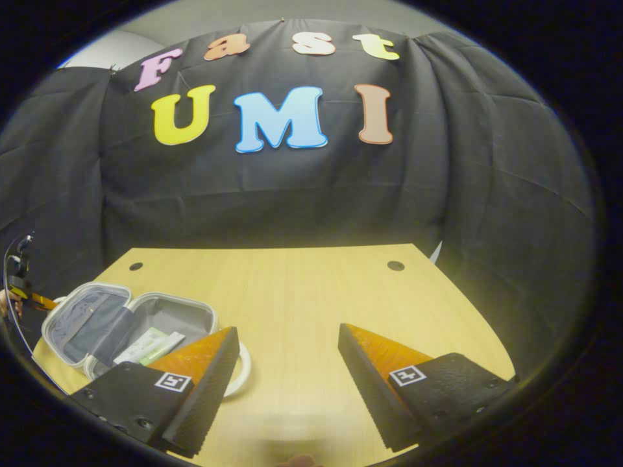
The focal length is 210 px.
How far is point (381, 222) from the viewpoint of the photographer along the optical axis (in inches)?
30.00

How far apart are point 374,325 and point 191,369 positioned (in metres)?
0.373

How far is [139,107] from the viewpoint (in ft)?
1.682

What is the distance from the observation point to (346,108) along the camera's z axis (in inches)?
24.08

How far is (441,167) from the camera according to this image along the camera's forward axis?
2.168ft

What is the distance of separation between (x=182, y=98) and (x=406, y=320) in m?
1.118

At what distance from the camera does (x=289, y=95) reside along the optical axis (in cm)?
58.9

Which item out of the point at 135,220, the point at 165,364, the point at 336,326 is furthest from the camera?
the point at 135,220

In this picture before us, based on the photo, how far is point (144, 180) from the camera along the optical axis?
2.088 feet

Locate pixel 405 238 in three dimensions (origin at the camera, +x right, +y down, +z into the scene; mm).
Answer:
(385, 20, 785)

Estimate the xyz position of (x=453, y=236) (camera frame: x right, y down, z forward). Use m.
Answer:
(0.560, 0.008, 0.670)

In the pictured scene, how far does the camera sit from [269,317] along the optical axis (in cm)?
38.0

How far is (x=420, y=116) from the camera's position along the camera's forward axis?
1.964 ft

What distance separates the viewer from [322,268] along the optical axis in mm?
566

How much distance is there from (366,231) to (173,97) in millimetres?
1027

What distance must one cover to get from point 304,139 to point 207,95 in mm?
456

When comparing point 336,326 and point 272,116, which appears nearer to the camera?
point 336,326

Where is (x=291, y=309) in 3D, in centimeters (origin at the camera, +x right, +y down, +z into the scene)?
(-4.0, 18.2, 40.7)

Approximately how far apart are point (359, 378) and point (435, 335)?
346 millimetres

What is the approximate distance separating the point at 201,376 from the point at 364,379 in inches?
3.31

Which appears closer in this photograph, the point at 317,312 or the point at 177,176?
the point at 317,312

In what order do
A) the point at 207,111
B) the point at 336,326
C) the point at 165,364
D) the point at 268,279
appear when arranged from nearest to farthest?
1. the point at 165,364
2. the point at 336,326
3. the point at 268,279
4. the point at 207,111

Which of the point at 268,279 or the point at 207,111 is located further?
the point at 207,111
